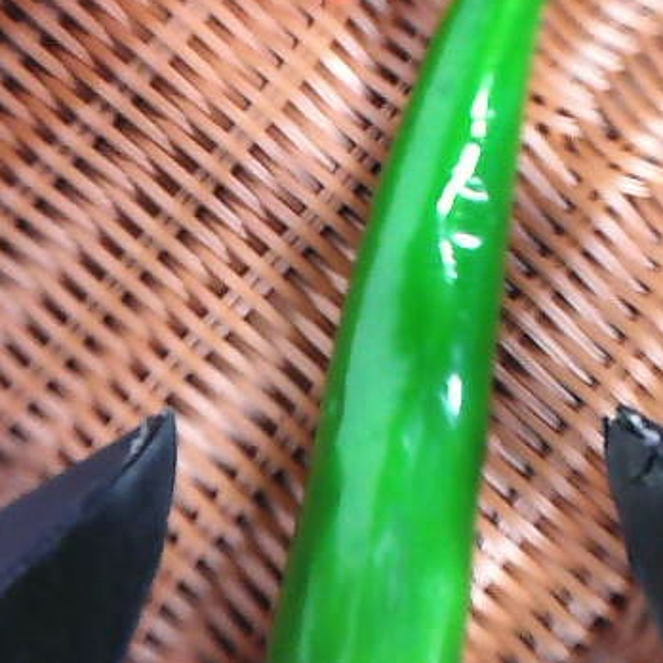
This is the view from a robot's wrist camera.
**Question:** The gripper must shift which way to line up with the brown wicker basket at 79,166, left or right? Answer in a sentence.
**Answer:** To bring the tool in line with the brown wicker basket at 79,166, nudge it left.

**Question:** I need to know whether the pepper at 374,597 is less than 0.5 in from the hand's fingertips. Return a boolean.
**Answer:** False

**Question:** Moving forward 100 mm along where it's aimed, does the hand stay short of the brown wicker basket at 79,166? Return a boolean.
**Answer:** False

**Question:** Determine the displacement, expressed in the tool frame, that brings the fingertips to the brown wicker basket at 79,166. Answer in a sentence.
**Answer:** The TCP reaches the brown wicker basket at 79,166 after a tool-frame translation of 2.5 in left, 1.1 in up and 2.2 in forward.

